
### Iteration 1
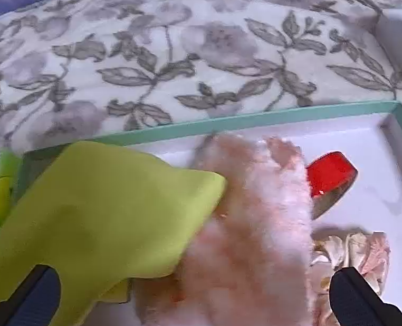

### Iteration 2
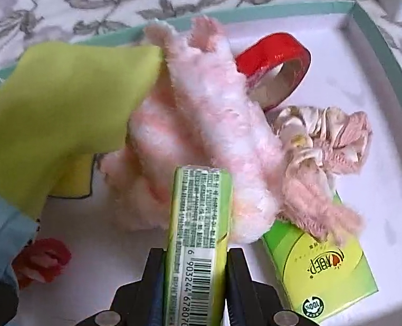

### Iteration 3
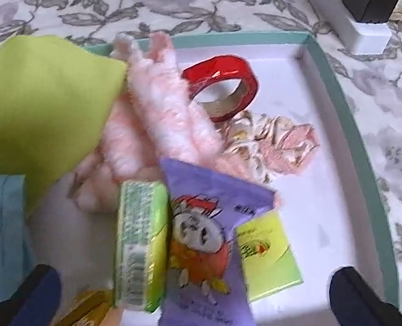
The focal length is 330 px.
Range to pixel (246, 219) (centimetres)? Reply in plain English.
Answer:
13.9 cm.
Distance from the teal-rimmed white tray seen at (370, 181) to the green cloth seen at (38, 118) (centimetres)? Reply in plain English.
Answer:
Roughly 21.3 cm.
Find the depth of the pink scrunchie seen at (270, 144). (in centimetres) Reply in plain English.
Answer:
About 20.5 cm from the camera.
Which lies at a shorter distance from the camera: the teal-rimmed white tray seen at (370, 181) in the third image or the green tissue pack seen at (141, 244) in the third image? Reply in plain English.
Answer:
Looks like the green tissue pack.
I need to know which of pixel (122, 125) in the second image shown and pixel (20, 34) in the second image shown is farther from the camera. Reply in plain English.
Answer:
Looks like pixel (20, 34) in the second image shown.
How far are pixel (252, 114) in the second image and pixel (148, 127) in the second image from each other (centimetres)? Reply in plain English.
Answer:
Around 5.3 cm, point to point.
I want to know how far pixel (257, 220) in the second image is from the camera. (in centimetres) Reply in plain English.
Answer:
About 14.6 cm from the camera.
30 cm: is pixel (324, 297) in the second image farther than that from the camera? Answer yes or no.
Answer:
No.
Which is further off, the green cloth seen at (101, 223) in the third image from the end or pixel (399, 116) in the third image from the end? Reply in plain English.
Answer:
Pixel (399, 116) in the third image from the end, by depth.
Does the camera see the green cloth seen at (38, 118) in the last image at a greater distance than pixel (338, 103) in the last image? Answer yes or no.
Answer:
No.
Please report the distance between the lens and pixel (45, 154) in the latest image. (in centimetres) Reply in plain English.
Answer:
17.2 cm or so.
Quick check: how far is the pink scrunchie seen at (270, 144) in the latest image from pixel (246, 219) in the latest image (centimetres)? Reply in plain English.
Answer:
Just about 7.9 cm.
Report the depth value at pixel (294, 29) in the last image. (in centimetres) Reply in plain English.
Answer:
About 30.4 cm from the camera.
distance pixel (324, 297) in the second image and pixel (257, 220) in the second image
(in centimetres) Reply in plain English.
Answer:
~5.4 cm
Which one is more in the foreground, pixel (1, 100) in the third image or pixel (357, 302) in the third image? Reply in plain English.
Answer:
Looks like pixel (357, 302) in the third image.
